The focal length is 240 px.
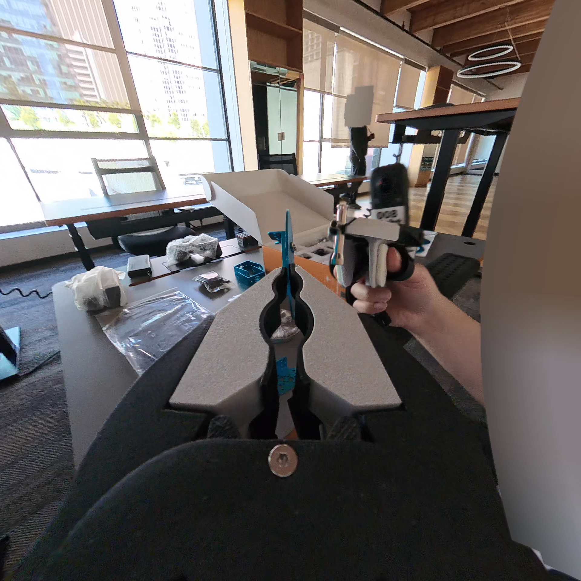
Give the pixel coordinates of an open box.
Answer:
[283, 220]

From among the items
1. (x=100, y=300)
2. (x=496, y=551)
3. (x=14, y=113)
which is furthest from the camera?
(x=14, y=113)

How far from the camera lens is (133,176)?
194.1 cm

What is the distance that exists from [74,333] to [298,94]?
175.44 inches

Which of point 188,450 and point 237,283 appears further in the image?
point 237,283

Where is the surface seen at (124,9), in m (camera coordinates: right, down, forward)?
(-1.734, -2.941, 2.552)

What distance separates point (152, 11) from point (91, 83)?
3.544 feet

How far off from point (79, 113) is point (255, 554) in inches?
153.70

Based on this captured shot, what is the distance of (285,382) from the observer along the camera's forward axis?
360 millimetres

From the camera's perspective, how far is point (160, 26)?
2.79m

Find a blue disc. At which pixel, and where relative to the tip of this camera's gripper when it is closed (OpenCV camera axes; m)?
(288, 248), offset (0.000, -0.011, -0.004)

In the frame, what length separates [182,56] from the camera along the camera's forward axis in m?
3.03

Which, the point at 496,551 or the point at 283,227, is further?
the point at 283,227

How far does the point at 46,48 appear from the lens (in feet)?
7.56

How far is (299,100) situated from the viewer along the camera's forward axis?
3.71m

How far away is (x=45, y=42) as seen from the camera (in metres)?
2.29

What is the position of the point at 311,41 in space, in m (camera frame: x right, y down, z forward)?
(0.332, -3.981, 3.903)

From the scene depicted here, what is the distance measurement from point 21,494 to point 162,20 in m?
4.28

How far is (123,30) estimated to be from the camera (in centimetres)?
260.0

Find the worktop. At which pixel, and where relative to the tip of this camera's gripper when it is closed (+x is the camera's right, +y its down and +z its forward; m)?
(81, 333), offset (-0.405, 0.098, 0.322)
